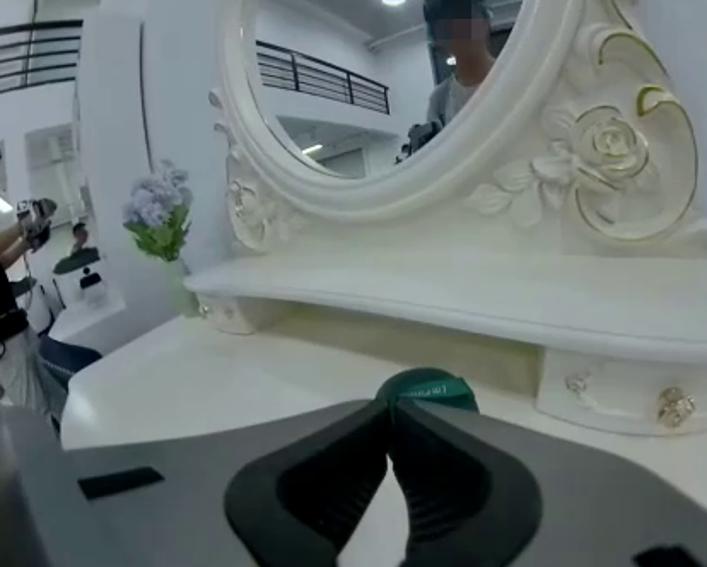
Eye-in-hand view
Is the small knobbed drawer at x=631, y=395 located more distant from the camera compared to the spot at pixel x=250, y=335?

no

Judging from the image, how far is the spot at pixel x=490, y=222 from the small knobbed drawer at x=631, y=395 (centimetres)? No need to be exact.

~19 centimetres

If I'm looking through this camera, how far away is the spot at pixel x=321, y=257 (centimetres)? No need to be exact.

~38 centimetres

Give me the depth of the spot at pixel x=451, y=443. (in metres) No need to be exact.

~0.07 metres

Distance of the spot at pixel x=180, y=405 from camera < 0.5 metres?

yes

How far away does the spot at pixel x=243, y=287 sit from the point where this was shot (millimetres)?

~338 millimetres

